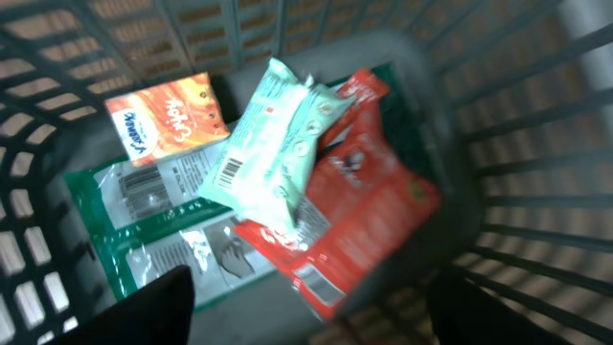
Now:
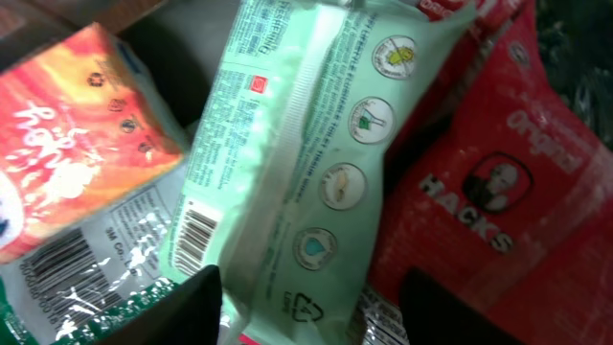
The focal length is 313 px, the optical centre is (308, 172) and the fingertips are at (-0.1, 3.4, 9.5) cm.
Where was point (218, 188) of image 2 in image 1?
[246, 148]
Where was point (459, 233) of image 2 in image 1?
[342, 177]
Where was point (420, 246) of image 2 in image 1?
[327, 181]
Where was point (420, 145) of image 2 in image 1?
[331, 145]
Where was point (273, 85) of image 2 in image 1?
[276, 111]
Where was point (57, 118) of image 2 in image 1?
[183, 106]
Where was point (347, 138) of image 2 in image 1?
[304, 132]
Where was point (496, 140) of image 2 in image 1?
[357, 143]
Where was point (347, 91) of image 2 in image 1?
[306, 116]
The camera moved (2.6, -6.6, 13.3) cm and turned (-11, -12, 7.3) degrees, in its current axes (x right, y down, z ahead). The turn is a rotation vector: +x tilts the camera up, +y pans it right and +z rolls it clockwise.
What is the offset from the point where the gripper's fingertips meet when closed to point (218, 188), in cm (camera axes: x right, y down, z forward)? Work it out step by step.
Match in image 1: (246, 148)
Lens distortion: small
Without the rotation = (246, 148) rotated by (11, 12, -7.3) degrees = (305, 91)
Shift in y = 91 - 188 = -97 px
Pixels from centre = 91 - 172 = -81 px
Depth = (focal length * move down - pixels from centre * move ahead) / shift = (313 * (-6.6) - (-81) * 13.3) / (-97) = (-2065.8 - (-1077.3)) / (-97) = -988.5 / (-97) = 10.2 cm
Right of the camera = (x - centre x) * depth / focal length = (218 - 308) * 10.2 / 313 = -2.9 cm
Down from the camera = (y - centre y) * depth / focal length = (188 - 172) * 10.2 / 313 = 0.5 cm
From the fingertips = (right, down, depth) - fingertips = (-2.9, 0.5, 10.2) - (-0.1, 3.4, 9.5) = (-2.8, -2.9, 0.7) cm
Between the fingers? no
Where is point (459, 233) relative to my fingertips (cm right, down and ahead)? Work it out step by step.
Match in image 1: (342, 177)
Lens distortion: small
Without the rotation = (342, 177) rotated by (11, 12, -7.3) degrees = (409, 106)
Shift in y = 106 - 233 = -127 px
Pixels from centre = 106 - 172 = -66 px
Depth = (focal length * move down - pixels from centre * move ahead) / shift = (313 * (-6.6) - (-66) * 13.3) / (-127) = (-2065.8 - (-877.8)) / (-127) = -1188 / (-127) = 9.4 cm
Right of the camera = (x - centre x) * depth / focal length = (459 - 308) * 9.4 / 313 = 4.5 cm
Down from the camera = (y - centre y) * depth / focal length = (233 - 172) * 9.4 / 313 = 1.8 cm
From the fingertips = (right, down, depth) - fingertips = (4.5, 1.8, 9.4) - (-0.1, 3.4, 9.5) = (4.6, -1.6, -0.1) cm
Between the fingers? maybe
